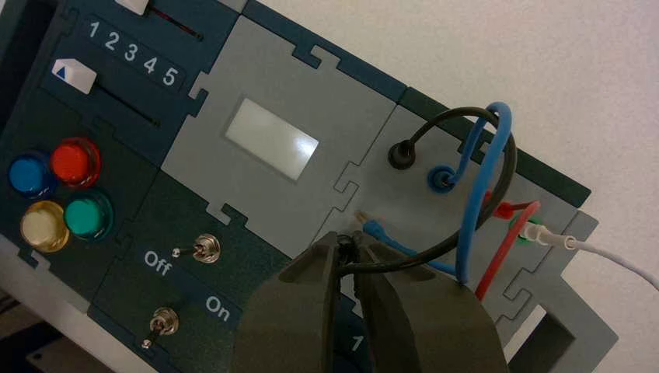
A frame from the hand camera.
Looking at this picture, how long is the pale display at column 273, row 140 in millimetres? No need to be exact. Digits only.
50
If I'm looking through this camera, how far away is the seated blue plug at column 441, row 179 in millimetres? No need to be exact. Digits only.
164
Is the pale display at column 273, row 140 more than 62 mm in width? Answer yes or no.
no
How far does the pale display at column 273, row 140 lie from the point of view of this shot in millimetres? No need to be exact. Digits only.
183
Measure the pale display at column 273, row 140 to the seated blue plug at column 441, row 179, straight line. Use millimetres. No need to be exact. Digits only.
91
